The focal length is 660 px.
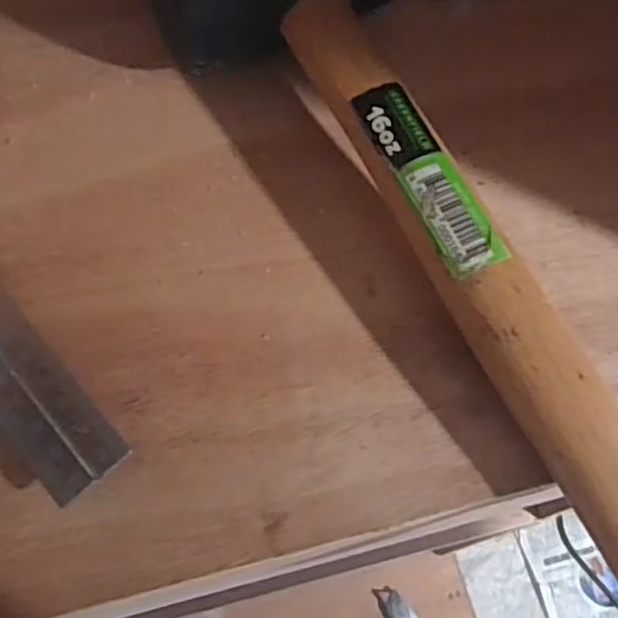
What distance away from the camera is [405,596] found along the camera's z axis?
83.3 centimetres

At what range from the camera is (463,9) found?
0.886 feet

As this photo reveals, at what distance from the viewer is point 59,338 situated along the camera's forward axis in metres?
0.207

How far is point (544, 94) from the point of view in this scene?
0.863ft

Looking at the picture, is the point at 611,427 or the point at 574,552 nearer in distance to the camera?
the point at 611,427

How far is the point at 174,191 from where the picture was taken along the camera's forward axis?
237mm

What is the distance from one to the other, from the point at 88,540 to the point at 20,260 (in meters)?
0.095

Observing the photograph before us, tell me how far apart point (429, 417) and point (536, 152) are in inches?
4.41

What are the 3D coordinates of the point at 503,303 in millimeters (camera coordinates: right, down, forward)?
(56, -2, 193)

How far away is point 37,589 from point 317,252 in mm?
132

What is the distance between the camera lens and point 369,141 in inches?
8.34

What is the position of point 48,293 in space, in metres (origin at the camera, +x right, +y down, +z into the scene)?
(-0.085, -0.005, 0.215)

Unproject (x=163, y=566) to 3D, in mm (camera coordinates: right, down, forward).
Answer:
(-41, 72, 184)

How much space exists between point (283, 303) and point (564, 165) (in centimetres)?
11.6

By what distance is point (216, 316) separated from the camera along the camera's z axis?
0.709 ft

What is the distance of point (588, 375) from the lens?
18.6 centimetres

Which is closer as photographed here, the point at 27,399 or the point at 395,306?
the point at 27,399

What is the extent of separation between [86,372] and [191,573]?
0.222 feet

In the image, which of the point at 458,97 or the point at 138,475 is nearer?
the point at 138,475

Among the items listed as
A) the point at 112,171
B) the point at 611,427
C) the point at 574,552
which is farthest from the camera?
the point at 574,552

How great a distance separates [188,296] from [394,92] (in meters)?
0.095

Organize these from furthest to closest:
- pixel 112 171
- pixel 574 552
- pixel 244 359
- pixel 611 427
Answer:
pixel 574 552
pixel 112 171
pixel 244 359
pixel 611 427

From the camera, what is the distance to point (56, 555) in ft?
0.600
